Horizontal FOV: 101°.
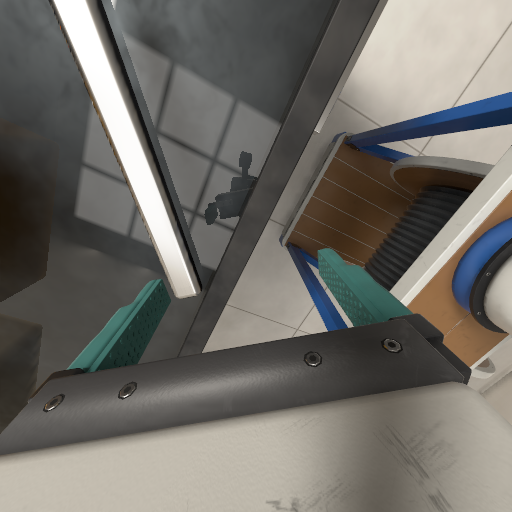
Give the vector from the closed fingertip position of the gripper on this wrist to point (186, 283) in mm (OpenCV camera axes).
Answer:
(-73, 18, 100)

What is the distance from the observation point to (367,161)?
2.884 ft

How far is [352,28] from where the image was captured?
0.575 ft

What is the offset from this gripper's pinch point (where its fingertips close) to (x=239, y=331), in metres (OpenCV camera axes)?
(-0.101, 0.494, 1.259)

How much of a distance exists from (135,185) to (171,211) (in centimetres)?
4.0

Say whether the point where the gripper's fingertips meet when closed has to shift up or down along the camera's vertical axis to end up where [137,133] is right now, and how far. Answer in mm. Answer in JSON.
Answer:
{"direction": "up", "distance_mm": 125}

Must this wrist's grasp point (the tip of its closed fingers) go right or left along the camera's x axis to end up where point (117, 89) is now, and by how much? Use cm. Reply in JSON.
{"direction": "left", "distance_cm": 10.5}

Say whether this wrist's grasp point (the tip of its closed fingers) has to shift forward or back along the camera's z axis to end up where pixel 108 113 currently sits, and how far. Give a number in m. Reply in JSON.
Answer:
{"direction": "forward", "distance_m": 0.029}

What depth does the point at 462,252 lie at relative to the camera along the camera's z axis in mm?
299

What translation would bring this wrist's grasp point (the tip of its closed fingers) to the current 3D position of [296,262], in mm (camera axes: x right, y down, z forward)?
(169, 11, 669)

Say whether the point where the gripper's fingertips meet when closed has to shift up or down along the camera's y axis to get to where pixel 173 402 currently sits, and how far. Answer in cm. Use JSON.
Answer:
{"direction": "down", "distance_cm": 2.1}

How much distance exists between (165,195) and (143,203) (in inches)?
0.91

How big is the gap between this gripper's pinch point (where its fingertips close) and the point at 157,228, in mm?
126

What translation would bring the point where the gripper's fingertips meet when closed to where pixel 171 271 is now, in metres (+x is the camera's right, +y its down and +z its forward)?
(-0.088, 0.003, 0.092)

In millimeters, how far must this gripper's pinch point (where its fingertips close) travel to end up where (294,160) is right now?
137

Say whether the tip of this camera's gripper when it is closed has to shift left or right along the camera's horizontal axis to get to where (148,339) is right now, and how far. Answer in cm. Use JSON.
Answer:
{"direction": "left", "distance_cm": 5.1}

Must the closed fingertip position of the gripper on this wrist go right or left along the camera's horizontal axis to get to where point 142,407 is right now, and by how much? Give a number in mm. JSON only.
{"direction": "left", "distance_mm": 18}

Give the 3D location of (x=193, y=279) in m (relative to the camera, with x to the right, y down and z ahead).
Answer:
(-0.075, 0.028, 0.252)

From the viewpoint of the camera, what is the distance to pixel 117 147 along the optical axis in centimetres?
19.1

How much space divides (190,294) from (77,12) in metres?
0.255
